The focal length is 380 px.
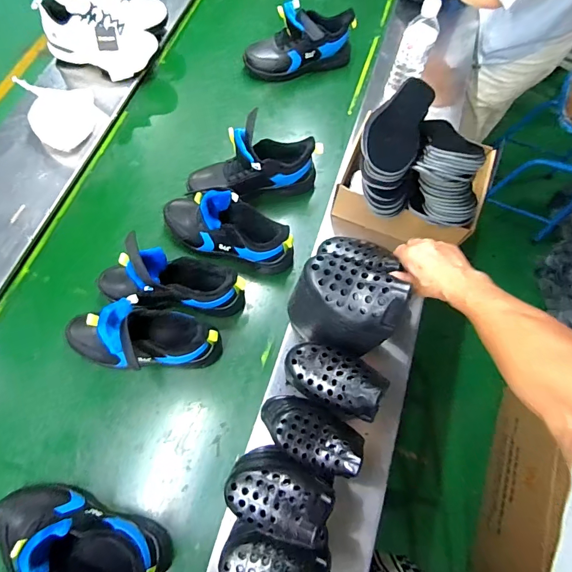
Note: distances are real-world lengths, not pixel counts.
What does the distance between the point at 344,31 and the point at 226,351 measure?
0.88m

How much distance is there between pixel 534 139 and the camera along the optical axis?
175.8 cm

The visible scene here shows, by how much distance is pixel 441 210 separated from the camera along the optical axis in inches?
26.58

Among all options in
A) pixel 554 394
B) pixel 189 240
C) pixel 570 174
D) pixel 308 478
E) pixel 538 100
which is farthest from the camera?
pixel 538 100

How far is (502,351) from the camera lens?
1.408 feet

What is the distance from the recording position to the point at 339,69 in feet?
3.60

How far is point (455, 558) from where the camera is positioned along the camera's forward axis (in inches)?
48.62

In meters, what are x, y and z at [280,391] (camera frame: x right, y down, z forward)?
(-0.012, 0.194, 0.683)

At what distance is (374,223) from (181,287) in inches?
17.28

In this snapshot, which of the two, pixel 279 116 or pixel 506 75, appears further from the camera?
pixel 506 75

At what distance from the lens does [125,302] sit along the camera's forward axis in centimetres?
61.8

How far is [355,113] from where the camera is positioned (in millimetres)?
1013

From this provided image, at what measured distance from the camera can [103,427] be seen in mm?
653

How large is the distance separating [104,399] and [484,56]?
1411 mm

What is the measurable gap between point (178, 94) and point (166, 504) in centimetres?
96.5

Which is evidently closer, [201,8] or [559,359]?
[559,359]

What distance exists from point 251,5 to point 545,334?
1.22 m

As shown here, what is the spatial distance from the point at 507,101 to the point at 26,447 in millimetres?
1735

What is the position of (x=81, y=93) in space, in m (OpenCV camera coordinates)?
(-0.500, -0.468, 0.897)

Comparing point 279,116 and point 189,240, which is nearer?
point 189,240

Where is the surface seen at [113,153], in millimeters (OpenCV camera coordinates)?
(-416, -316, 883)

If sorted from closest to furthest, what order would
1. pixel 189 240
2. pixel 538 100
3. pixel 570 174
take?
pixel 189 240, pixel 570 174, pixel 538 100

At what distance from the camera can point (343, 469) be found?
49.9cm
